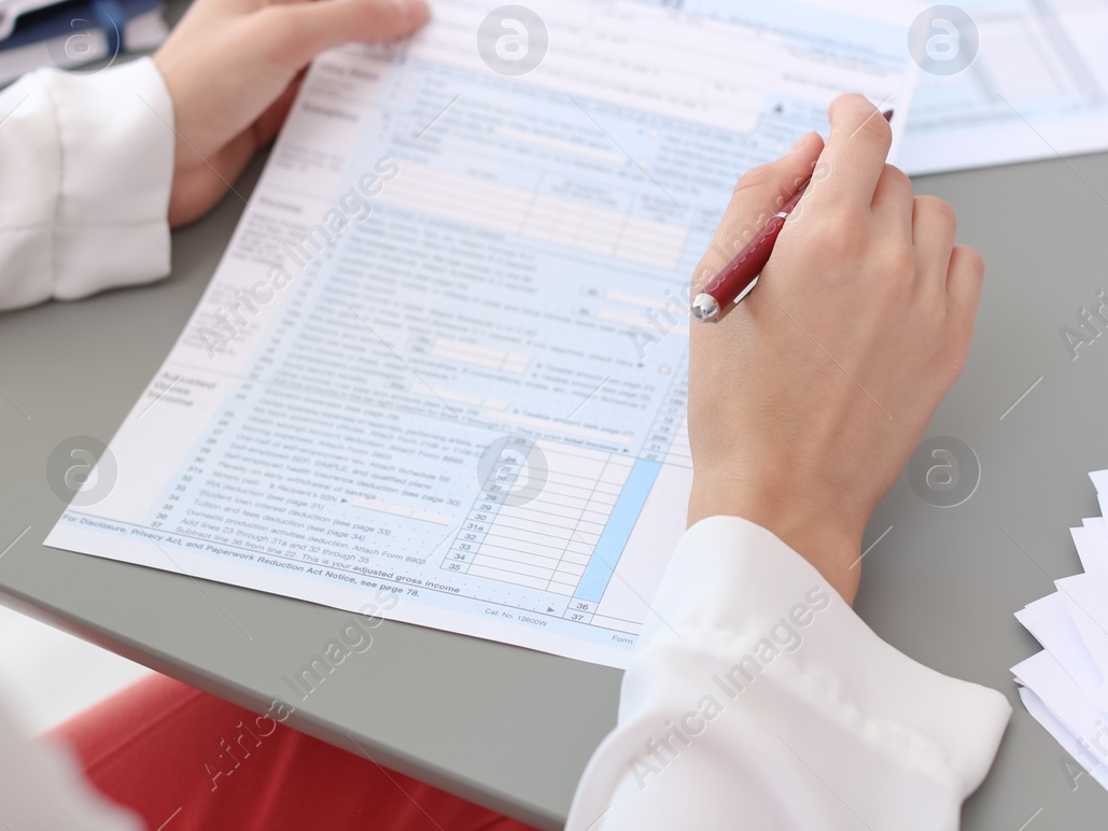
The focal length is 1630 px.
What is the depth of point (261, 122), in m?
0.65
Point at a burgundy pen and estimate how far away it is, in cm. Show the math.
Location: (748, 259)
Edge pixels: (697, 320), (881, 110)
Apparent span = sqrt((881 - 697)^2 + (320 - 110)^2) = 279 px
Actual span: about 9.1 cm
Depth = focal length * actual span / apparent span = 1630 * 9.1 / 279 = 53.2 cm
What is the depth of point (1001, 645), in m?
0.51
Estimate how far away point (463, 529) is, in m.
0.53
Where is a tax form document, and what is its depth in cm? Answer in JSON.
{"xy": [475, 287], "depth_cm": 59.0}
